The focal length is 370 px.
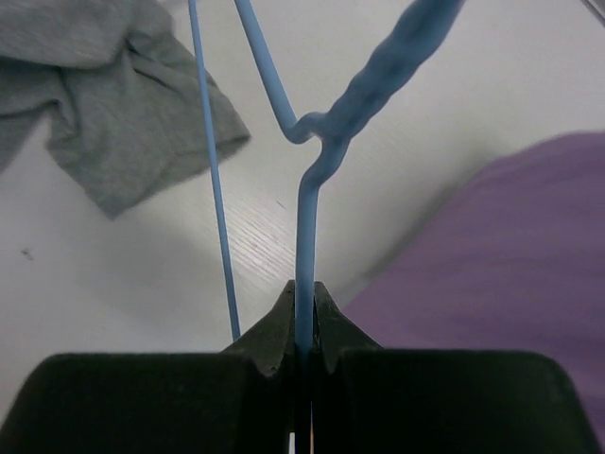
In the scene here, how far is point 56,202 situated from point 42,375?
1.033ft

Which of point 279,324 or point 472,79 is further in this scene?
point 472,79

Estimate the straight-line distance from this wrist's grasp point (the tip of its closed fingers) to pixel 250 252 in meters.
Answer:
0.19

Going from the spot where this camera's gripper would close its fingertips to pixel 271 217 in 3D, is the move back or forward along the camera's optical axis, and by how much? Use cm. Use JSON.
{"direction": "forward", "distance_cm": 18.8}

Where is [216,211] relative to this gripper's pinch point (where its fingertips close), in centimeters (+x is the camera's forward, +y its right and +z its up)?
(17.5, -7.7, 3.9)

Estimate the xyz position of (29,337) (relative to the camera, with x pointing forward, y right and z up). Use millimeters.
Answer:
(285, -215, -83)

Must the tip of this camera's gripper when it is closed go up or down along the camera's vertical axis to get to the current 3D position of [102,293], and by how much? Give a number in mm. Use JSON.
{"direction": "down", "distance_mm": 29}

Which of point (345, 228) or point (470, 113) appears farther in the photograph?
point (470, 113)

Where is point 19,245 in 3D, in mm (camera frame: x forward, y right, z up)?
(285, -223, -12)

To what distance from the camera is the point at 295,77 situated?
1.136 ft

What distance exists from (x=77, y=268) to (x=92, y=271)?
11 millimetres

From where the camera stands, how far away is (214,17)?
0.33 meters

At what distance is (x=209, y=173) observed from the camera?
1.062 feet

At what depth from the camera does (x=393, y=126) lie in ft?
1.22

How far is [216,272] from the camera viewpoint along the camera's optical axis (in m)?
0.32

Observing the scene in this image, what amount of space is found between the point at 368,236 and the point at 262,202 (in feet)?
0.35

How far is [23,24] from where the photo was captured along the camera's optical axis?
260 millimetres

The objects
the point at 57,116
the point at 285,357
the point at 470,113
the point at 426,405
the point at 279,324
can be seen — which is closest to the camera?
the point at 426,405

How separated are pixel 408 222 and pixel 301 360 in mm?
302

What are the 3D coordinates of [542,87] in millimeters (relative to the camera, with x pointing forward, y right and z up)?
(421, 269, 163)

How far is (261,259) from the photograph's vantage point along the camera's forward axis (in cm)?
33.3

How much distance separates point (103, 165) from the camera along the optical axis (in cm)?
29.9

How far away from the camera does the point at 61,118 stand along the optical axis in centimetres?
29.2

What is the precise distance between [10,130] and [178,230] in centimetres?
13.8

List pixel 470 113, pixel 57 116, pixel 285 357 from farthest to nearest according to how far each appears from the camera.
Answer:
pixel 470 113, pixel 57 116, pixel 285 357

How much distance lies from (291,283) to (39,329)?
0.26 meters

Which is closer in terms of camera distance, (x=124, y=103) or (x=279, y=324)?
(x=279, y=324)
